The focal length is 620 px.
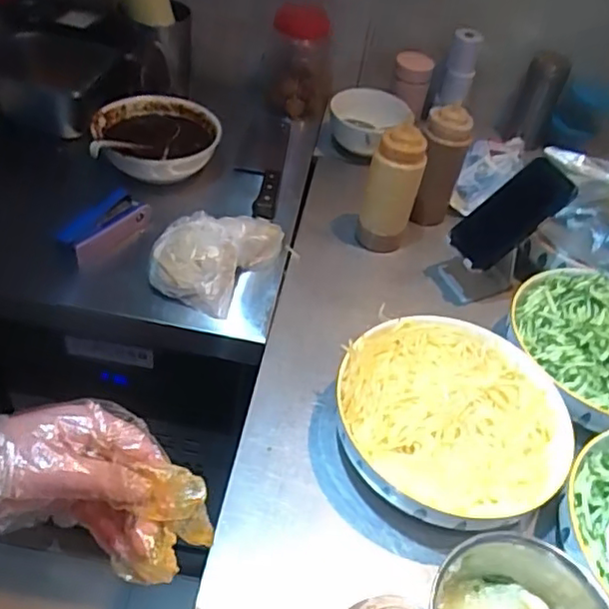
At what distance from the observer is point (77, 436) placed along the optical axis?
1.169 ft

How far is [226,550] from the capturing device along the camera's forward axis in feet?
1.787

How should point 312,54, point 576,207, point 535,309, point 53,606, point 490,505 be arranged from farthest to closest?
point 53,606
point 312,54
point 576,207
point 535,309
point 490,505

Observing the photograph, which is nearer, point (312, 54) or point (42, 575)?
point (312, 54)

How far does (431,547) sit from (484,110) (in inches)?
35.00

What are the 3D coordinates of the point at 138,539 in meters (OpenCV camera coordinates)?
(-0.096, 0.136, 0.359)

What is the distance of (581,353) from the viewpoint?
0.680 metres

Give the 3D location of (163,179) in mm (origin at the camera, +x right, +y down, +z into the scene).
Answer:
(-206, -183, 904)

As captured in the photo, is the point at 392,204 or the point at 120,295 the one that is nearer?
the point at 120,295

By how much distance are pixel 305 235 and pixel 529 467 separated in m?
0.466

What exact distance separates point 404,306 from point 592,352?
226mm

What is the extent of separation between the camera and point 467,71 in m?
1.099

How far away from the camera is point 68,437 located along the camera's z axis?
0.353 m

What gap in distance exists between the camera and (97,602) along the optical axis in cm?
121.4

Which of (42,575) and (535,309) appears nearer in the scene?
(535,309)

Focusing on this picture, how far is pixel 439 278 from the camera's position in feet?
2.777

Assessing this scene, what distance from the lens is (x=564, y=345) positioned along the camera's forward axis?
691 mm

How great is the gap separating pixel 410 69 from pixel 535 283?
493 mm

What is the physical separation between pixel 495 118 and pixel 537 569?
36.98 inches

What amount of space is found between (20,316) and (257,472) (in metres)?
0.358

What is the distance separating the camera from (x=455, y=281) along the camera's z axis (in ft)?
2.804

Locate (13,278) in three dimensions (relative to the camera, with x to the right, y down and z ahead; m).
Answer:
(-0.346, -0.031, 0.736)

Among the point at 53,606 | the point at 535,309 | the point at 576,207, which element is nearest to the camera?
the point at 535,309
